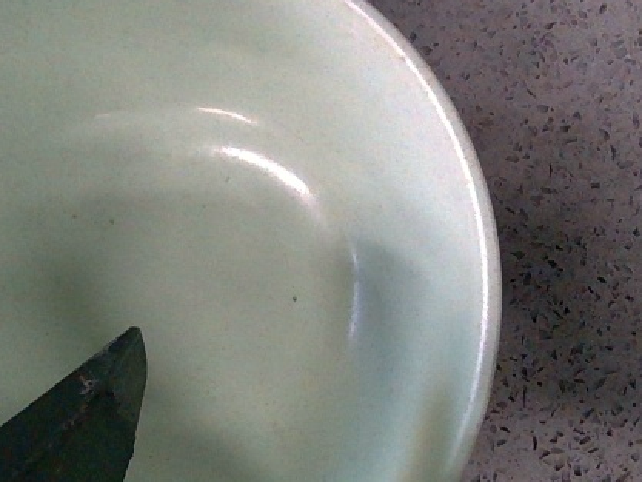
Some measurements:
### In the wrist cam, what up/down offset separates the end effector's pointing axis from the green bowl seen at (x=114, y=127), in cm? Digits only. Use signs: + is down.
-1.5

